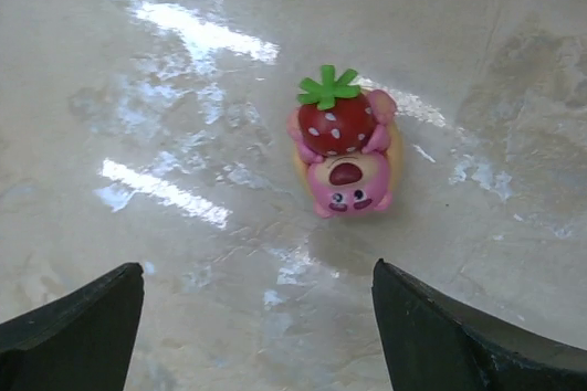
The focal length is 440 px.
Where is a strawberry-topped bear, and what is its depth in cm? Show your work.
Position in the image: (341, 119)
Endpoints: (298, 108), (385, 130)
Size in pixels = √((385 − 298)² + (130 − 108)²) = 90 px
True size ≈ 3.8 cm
Distance from the camera = focal length × true size / size in pixels = 440 × 3.8 / 90 = 18.6 cm
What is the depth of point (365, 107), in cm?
17.3
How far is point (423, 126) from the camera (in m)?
0.212
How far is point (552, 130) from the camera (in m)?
0.198
